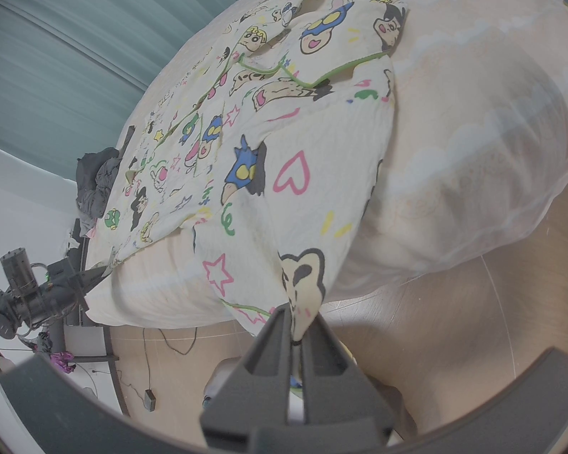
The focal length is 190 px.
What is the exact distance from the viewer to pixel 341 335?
1.505 ft

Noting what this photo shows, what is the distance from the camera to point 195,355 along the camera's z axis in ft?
2.41

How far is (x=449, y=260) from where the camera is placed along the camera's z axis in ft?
0.34

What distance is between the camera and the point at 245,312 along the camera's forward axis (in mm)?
114

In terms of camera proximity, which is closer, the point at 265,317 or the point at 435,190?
the point at 435,190

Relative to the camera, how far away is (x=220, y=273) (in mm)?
117

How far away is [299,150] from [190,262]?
0.14 metres

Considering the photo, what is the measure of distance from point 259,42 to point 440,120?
226mm

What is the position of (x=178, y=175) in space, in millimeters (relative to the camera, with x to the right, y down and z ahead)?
(-124, -58, 194)

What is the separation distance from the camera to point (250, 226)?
0.364 feet

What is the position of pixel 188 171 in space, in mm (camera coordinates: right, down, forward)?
(-103, -58, 181)

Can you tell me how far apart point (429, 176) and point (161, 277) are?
10.35 inches

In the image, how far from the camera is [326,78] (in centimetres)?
9.8

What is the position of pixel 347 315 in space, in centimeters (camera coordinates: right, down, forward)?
(16.8, 24.3, 46.4)

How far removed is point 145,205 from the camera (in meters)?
0.24

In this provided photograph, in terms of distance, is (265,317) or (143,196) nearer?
(265,317)

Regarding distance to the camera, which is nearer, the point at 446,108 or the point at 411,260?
the point at 446,108

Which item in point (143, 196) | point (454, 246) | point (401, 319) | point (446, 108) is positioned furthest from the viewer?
point (401, 319)

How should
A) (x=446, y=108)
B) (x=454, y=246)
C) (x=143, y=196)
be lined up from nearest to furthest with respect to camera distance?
(x=446, y=108)
(x=454, y=246)
(x=143, y=196)

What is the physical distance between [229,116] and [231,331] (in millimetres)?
735

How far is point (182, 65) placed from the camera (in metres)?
0.48

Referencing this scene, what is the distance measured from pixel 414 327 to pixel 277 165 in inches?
20.11

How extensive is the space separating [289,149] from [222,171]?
60 mm
